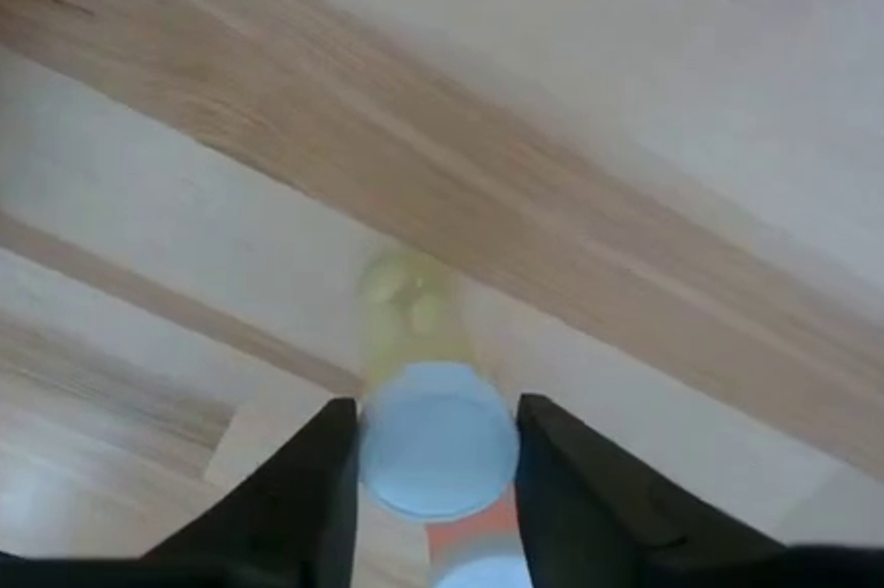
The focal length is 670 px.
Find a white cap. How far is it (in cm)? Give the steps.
Location: (440, 436)
Edge pixels: (439, 363), (439, 521)
Span in pixels = 521 - 363 = 158 px
Actual span ≈ 2.4 cm
Depth = focal length × actual span / span in pixels = 670 × 2.4 / 158 = 10.2 cm
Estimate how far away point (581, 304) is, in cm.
15.9
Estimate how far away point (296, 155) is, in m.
0.14
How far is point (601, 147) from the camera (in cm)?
14.2
